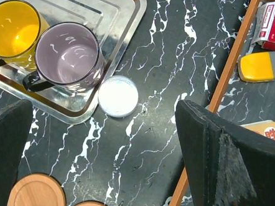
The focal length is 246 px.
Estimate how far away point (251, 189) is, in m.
0.071
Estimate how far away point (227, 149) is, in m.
0.085
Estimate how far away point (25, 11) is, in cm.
37.1
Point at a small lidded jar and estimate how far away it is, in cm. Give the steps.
Pixel: (117, 96)
Edges: (118, 75), (118, 117)
Size in pixels = 117 - 75 = 42 px
Physical size ~ 5.9 cm
Distance = focal length * physical size / size in pixels = 246 * 5.9 / 42 = 34.6 cm
